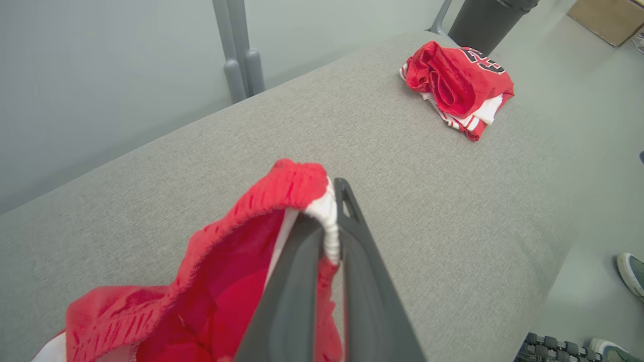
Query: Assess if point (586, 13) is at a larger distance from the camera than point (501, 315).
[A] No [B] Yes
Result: B
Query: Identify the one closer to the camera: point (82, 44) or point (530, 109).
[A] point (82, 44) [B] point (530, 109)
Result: A
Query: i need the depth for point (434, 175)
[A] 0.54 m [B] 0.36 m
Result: B
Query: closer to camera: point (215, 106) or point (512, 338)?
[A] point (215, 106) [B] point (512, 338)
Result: B
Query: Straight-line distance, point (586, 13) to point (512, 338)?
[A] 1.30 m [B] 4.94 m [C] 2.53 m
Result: C
